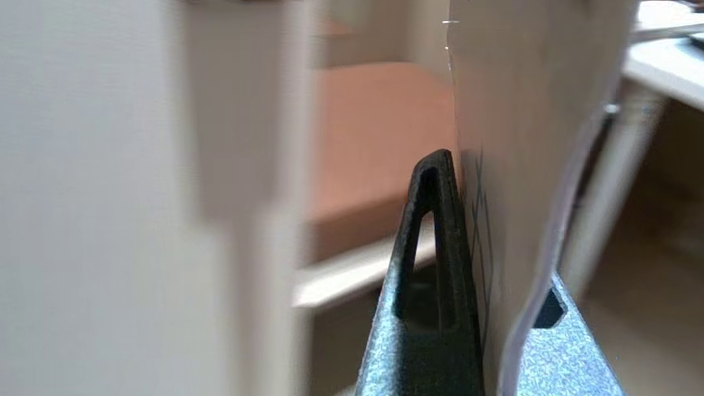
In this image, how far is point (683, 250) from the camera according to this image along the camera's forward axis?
4.938 feet

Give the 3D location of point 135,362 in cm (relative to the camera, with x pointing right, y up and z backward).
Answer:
(-16.6, -12.7, -43.1)

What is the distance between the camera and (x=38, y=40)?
28.9 centimetres

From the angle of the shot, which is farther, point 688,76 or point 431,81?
point 431,81

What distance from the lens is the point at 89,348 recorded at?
1.314 ft

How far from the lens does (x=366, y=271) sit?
0.764 metres

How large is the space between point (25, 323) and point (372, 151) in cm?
57.7

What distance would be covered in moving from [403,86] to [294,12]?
29.88 inches

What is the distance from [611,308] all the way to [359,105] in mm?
836

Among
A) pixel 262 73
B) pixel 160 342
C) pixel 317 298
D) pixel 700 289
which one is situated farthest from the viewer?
pixel 700 289

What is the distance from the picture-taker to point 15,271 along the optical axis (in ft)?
1.122

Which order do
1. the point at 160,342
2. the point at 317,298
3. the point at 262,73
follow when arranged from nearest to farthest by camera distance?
the point at 262,73 < the point at 160,342 < the point at 317,298

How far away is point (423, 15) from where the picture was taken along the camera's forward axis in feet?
3.885

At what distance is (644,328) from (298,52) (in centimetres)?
122.5

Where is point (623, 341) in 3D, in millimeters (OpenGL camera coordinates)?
(644, -344, -1210)

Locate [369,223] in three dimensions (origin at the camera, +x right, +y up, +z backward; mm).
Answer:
(26, -35, -751)

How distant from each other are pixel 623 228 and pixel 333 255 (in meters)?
1.194

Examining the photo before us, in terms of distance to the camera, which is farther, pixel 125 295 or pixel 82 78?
pixel 125 295

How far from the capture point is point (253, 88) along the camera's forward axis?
0.374 metres

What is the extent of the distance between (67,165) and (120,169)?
0.030 m

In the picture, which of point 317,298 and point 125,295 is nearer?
point 125,295

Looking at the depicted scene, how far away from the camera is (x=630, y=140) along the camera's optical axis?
916mm

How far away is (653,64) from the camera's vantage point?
78.5cm
